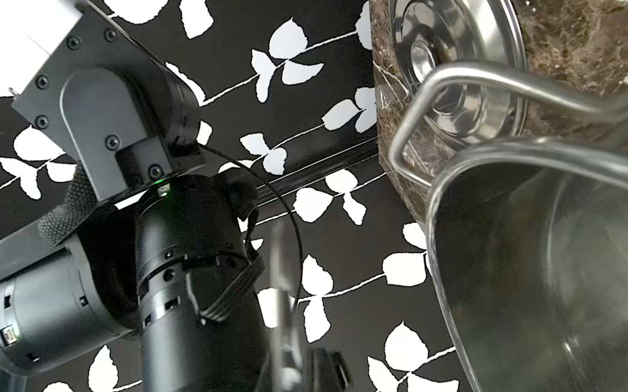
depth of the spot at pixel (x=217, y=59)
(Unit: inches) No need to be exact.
26 in
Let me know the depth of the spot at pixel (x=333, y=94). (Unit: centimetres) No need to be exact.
83 cm
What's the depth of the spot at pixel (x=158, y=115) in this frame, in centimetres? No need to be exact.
16 cm
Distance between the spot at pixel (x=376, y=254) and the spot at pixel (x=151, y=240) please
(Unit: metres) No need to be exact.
0.70 m
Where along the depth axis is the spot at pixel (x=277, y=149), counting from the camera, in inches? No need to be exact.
35 in
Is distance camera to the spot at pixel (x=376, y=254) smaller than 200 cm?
yes
